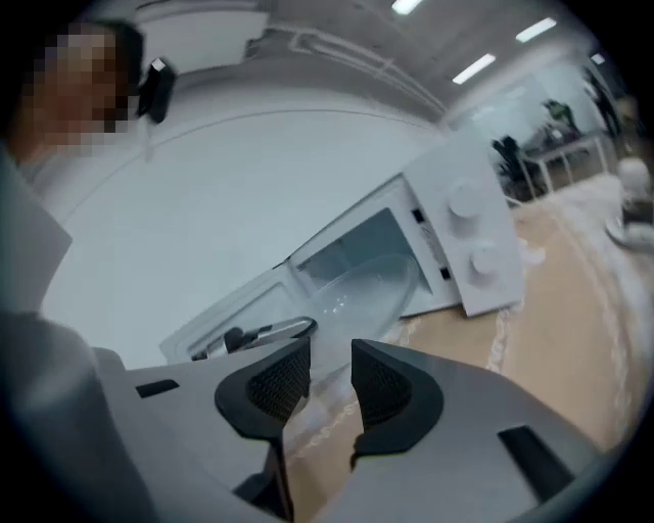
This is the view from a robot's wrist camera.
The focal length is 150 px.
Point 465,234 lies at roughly 147 mm from the camera.
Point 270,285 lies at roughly 349 mm from the camera.
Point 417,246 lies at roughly 218 mm from the camera.
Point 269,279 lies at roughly 352 mm from the camera.
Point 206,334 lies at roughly 240 mm from the camera.
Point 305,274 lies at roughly 409 mm from the camera.
